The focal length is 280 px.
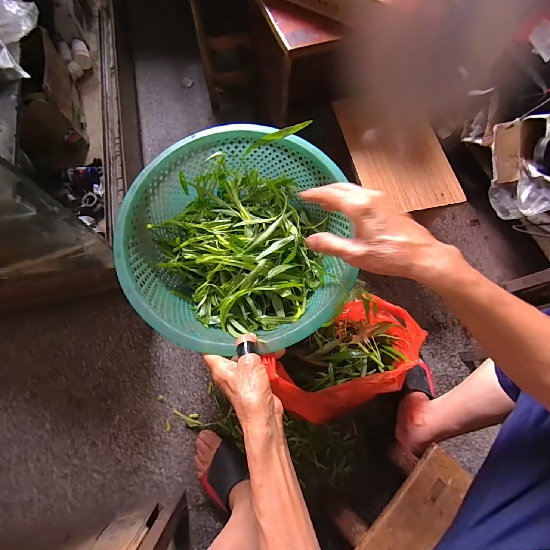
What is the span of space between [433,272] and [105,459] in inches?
28.61

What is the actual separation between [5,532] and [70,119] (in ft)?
2.774

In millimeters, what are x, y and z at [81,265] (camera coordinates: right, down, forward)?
(-346, -17, 499)

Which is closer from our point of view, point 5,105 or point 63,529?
point 5,105

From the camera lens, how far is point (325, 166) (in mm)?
430

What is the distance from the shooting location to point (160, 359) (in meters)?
0.646

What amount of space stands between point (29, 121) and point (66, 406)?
0.602 m

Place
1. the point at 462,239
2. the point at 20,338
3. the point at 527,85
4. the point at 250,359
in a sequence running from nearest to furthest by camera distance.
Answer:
the point at 250,359 → the point at 527,85 → the point at 20,338 → the point at 462,239

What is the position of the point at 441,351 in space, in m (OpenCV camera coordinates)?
(0.403, 0.184, 0.675)

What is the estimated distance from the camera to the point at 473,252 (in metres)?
0.785

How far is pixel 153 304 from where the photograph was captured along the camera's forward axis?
15.44 inches

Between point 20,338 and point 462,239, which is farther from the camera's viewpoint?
point 462,239

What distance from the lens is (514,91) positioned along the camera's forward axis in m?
0.584

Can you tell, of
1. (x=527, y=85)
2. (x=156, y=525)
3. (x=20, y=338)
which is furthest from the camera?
(x=20, y=338)

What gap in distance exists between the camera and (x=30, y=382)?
0.638 meters

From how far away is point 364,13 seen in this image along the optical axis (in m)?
0.498

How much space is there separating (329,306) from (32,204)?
1.352 ft

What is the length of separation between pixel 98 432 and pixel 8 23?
0.745 meters

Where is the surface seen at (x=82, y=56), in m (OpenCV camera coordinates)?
(-0.486, -0.549, 0.702)

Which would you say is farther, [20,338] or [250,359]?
[20,338]

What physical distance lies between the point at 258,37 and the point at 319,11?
0.167 m

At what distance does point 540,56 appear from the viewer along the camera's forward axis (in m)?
0.520

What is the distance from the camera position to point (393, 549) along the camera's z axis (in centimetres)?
40.6
